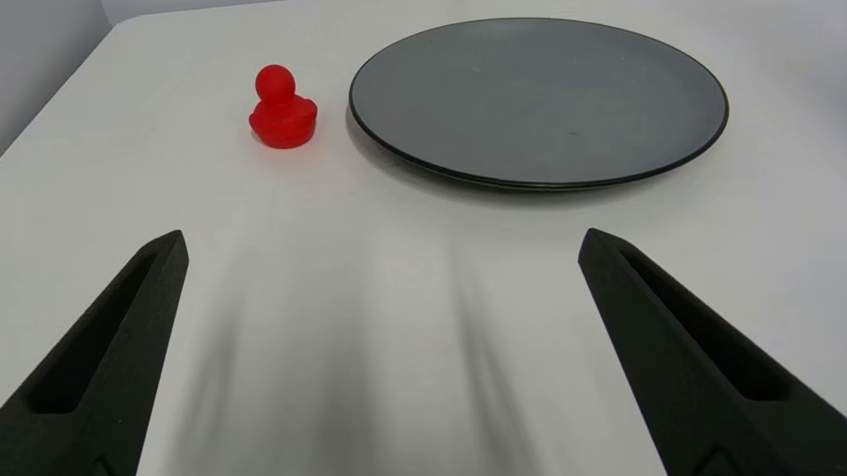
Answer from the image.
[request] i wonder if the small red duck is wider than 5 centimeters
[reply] No
